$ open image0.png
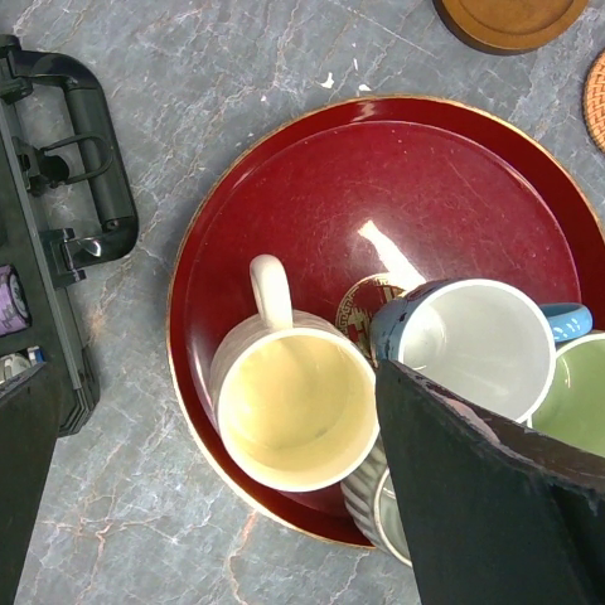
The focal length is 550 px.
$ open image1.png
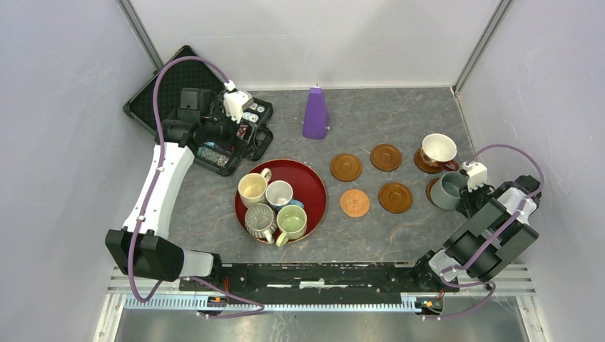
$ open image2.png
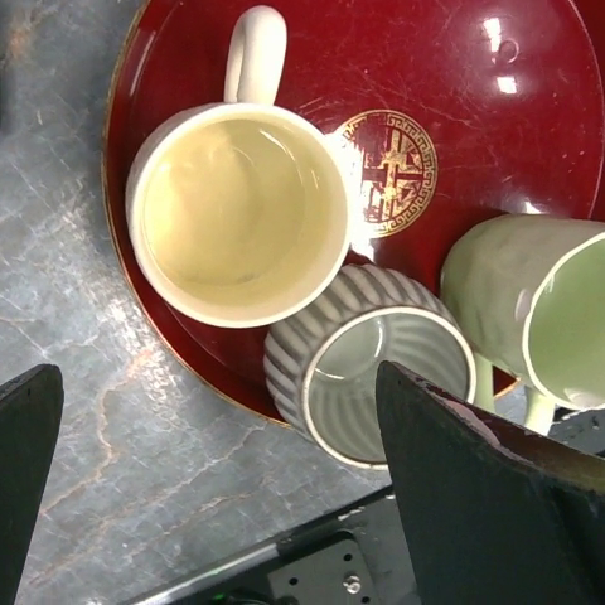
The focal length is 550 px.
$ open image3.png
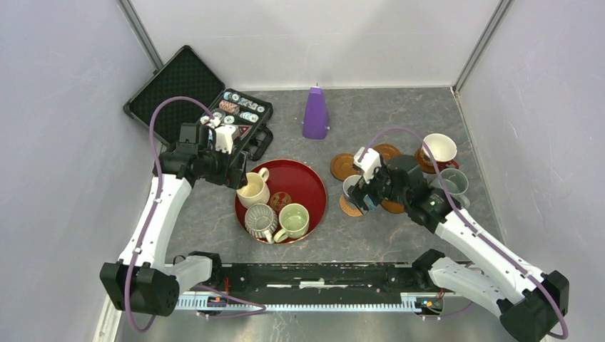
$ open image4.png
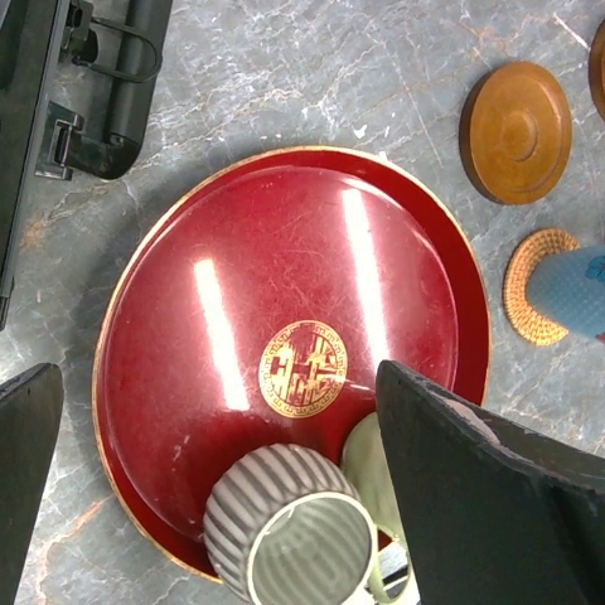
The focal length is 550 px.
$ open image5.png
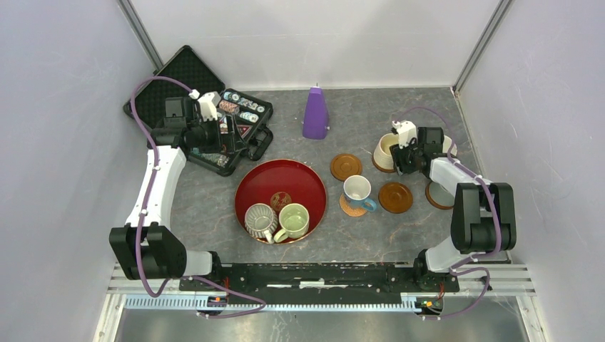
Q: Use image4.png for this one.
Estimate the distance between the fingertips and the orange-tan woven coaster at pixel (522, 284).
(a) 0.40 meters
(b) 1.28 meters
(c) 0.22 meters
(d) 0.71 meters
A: (a) 0.40 meters
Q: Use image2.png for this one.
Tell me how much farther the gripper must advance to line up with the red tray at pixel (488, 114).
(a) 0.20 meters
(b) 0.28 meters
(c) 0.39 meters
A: (a) 0.20 meters
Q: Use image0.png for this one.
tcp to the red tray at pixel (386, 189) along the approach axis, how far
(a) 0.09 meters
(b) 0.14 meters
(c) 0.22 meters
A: (c) 0.22 meters
